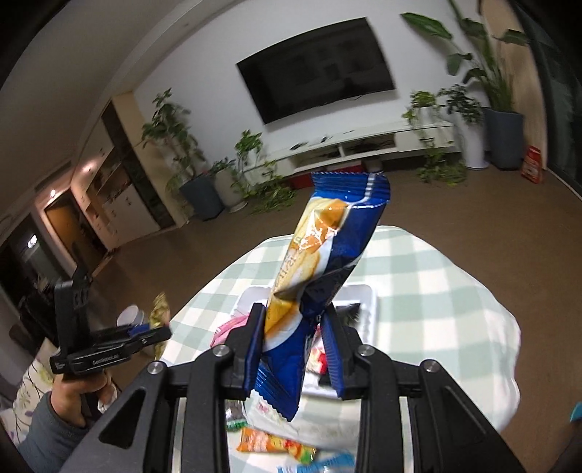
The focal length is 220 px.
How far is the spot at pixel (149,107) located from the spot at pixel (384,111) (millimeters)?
approx 2867 millimeters
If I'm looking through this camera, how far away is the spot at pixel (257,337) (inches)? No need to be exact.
Roughly 4 inches from the viewpoint.
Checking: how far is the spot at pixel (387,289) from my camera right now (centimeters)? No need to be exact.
I'd estimate 36 centimeters.
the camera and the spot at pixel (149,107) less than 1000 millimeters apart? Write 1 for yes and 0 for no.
0
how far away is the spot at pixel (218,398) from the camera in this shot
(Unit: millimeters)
It's 55 millimeters away.
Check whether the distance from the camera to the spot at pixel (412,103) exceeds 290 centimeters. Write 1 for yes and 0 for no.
0
